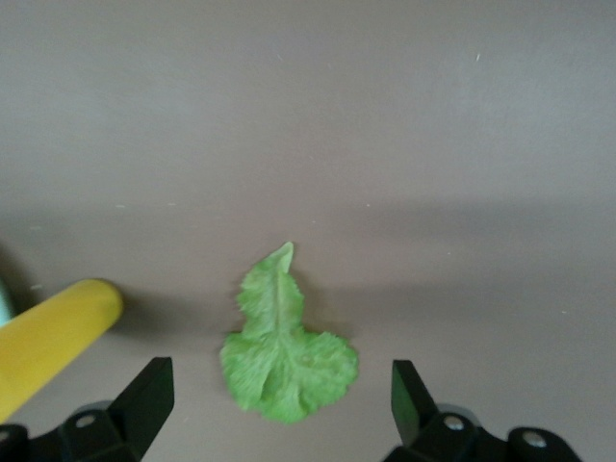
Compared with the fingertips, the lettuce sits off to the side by 11 mm to the left.
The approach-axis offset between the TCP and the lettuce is 160 mm.
